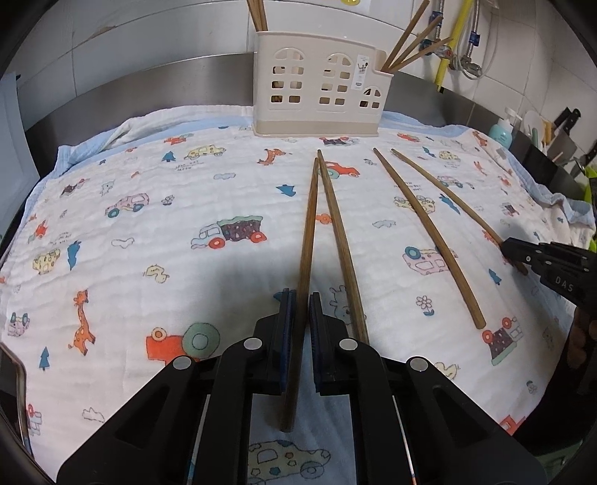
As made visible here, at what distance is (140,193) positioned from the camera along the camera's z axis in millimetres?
182

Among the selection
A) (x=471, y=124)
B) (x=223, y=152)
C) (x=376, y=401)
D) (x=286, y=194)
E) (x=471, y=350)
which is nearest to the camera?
(x=376, y=401)

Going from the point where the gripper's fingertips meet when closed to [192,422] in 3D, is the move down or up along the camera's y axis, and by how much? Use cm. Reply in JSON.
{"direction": "down", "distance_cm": 2.2}

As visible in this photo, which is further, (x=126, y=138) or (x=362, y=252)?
(x=126, y=138)

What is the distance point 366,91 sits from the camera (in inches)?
10.17

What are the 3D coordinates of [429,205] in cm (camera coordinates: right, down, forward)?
(13.2, -3.7, 20.7)

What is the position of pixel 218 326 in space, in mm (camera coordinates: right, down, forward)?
(-45, 46, 113)

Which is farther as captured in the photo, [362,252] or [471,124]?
[471,124]

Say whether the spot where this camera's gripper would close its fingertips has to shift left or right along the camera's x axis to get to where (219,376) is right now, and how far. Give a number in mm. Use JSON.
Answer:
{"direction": "left", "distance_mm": 25}

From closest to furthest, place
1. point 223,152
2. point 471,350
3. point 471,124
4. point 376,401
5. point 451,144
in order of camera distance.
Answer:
1. point 376,401
2. point 471,350
3. point 223,152
4. point 451,144
5. point 471,124

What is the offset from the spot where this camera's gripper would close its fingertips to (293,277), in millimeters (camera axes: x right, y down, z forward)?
(-5, -13, 10)

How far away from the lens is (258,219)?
0.17 m

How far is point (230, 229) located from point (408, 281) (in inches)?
5.20

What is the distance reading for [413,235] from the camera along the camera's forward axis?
0.18 meters

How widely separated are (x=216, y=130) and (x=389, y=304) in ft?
1.01

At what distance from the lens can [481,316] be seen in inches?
4.84

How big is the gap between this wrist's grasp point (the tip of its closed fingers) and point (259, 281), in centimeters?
2.7

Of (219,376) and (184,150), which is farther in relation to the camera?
(184,150)

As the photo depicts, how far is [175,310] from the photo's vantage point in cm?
11.5

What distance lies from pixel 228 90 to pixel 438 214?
350mm

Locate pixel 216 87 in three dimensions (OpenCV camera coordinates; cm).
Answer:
(-13.6, -24.6, 29.0)

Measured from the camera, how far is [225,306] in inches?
4.79

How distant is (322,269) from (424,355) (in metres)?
0.09

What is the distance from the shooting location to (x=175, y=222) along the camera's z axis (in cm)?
16.1

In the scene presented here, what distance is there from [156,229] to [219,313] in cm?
9.1

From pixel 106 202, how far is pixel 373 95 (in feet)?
1.17

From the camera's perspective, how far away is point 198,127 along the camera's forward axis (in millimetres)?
288
